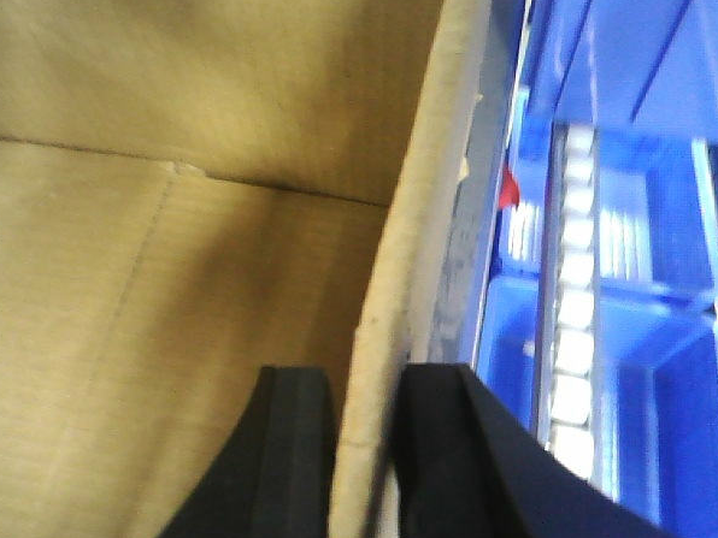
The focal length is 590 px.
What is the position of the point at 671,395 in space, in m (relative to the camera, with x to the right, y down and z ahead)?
(0.499, 0.202, 0.972)

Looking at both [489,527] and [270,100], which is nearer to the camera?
[489,527]

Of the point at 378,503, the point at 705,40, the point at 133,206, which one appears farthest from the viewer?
the point at 705,40

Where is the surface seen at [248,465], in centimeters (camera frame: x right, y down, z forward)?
(-1.5, 2.7, 8.2)

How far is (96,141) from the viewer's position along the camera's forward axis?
0.328 m

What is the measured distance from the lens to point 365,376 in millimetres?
93

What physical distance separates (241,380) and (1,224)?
15.9 centimetres

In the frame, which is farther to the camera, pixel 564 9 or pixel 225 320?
pixel 564 9

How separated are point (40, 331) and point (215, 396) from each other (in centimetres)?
9.3

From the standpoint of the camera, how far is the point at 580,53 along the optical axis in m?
0.461

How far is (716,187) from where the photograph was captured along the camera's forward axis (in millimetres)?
542

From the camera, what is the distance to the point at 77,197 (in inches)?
12.85

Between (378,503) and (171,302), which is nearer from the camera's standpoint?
(378,503)

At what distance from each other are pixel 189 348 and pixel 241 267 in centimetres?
4.8

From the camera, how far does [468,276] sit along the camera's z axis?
373 millimetres

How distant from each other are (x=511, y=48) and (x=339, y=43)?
27.6 cm

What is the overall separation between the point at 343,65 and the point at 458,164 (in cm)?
11.9

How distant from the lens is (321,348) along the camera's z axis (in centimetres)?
28.6

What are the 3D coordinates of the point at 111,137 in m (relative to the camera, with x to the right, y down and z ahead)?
(-0.134, -0.072, 0.323)

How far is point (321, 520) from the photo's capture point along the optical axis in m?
0.073

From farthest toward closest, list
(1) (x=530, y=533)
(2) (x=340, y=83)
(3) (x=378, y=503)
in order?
1. (2) (x=340, y=83)
2. (3) (x=378, y=503)
3. (1) (x=530, y=533)

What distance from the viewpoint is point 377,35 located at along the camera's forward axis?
0.215 meters

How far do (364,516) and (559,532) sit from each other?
3.3cm
